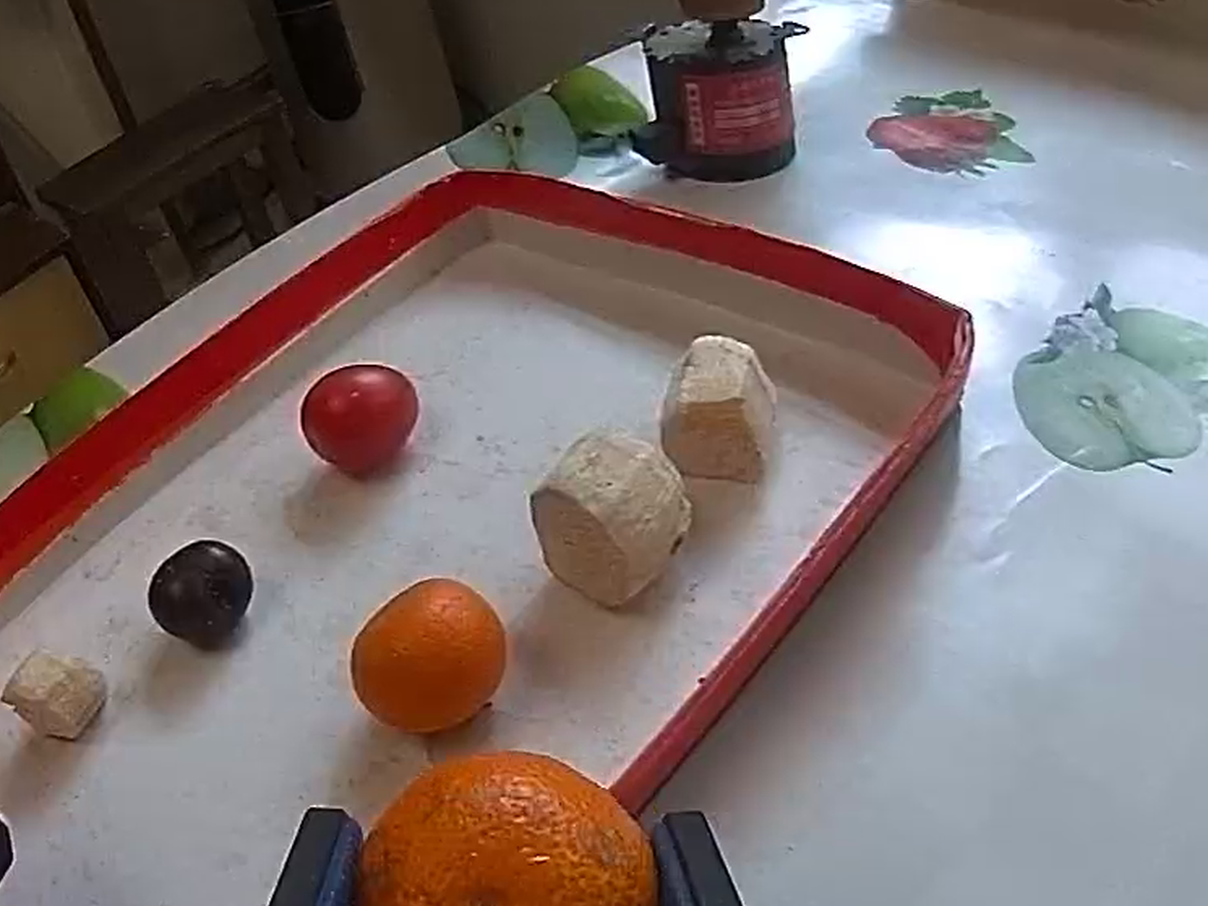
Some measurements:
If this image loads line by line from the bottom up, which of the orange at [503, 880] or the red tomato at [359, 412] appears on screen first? The orange.
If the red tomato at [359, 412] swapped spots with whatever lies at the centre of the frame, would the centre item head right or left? Left.
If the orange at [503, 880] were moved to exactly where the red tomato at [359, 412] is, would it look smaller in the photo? Yes.
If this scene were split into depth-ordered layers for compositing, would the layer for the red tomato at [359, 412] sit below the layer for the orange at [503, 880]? Yes.
